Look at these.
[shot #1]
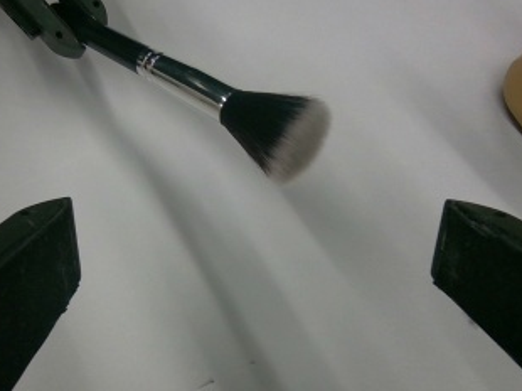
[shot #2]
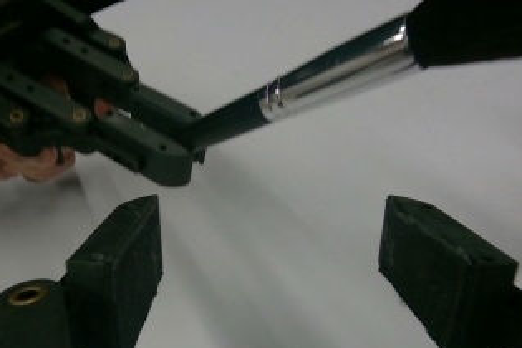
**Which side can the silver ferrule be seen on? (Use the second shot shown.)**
Right

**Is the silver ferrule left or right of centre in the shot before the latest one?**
Left

